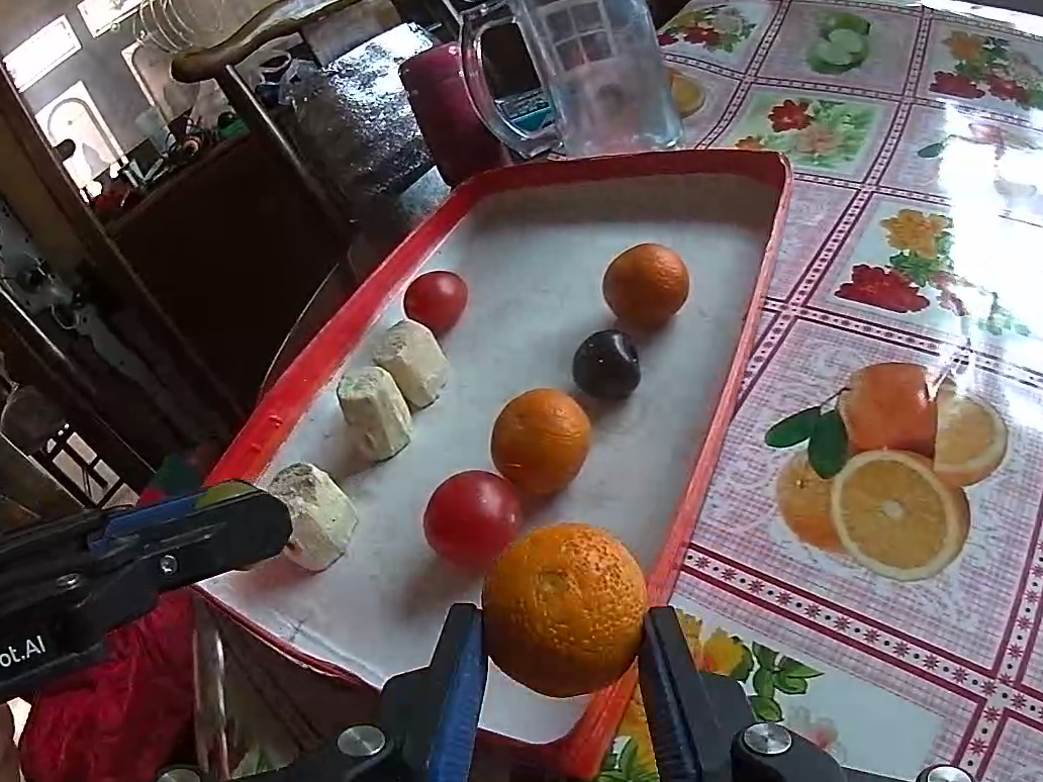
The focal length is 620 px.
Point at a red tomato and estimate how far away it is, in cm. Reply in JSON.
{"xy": [471, 516], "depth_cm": 19.2}
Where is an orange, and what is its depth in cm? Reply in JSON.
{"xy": [567, 598], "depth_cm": 11.0}
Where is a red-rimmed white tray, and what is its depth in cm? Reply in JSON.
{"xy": [533, 238], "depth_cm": 34.4}
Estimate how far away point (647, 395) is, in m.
0.237
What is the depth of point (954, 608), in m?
0.147
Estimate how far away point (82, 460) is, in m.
1.867
